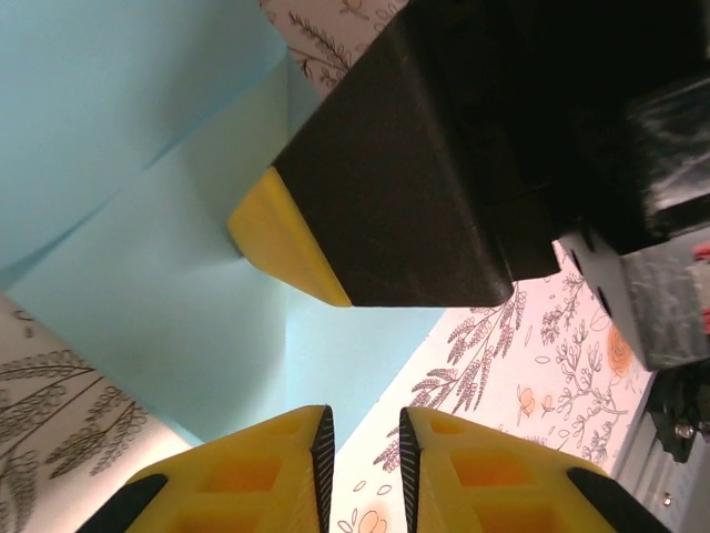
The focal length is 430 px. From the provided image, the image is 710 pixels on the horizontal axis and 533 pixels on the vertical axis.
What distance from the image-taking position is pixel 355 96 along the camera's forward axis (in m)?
0.075

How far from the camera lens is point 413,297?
0.093 meters

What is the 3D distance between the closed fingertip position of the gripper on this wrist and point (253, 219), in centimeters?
5.3

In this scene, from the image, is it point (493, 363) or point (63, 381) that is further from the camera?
point (493, 363)

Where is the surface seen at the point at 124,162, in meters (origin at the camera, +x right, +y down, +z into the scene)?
(-0.057, -0.026, 0.105)

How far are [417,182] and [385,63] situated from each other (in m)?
0.021

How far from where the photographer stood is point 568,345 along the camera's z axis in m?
0.233

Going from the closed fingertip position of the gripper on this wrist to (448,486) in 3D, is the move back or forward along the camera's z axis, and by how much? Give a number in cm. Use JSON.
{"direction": "back", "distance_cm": 3.4}

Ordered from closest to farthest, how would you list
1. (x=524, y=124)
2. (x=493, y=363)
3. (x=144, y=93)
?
(x=524, y=124) → (x=144, y=93) → (x=493, y=363)

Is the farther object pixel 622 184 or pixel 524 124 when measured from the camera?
pixel 524 124

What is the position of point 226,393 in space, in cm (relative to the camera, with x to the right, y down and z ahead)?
(-3.7, 3.5, 12.0)

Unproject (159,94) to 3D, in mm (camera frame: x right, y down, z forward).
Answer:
(-51, -44, 109)

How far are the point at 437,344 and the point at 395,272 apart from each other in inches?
3.48

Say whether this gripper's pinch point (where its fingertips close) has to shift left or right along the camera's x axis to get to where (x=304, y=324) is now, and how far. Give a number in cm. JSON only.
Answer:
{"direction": "left", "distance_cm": 1.9}

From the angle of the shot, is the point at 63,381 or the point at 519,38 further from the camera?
the point at 63,381

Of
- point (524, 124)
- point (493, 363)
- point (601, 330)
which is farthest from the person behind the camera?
point (601, 330)

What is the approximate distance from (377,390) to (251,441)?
0.085 metres

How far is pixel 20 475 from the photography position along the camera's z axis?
0.093 m

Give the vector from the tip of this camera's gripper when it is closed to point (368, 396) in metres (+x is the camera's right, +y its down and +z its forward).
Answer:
(0.002, 0.011, 0.057)

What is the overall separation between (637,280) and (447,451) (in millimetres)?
39

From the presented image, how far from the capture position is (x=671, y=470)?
0.324 meters

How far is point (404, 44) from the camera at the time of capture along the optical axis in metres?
0.070

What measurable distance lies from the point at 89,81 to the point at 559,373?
0.234 meters

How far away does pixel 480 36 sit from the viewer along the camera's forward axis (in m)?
0.075

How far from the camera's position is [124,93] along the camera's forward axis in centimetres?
10.5

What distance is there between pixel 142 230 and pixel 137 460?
0.188ft

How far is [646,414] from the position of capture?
0.299m
